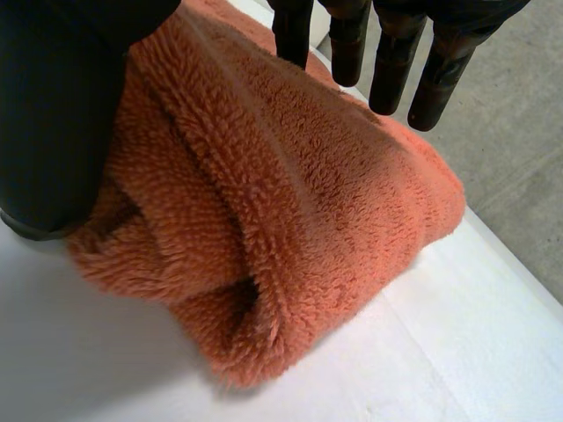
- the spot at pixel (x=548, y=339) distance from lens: 13.3 in
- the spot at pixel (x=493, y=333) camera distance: 10.1 in
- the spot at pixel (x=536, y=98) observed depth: 23.6 in
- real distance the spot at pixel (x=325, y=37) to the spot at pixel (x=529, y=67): 18.5 in
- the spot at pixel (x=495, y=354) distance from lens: 9.2 in
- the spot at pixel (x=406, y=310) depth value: 7.8 in
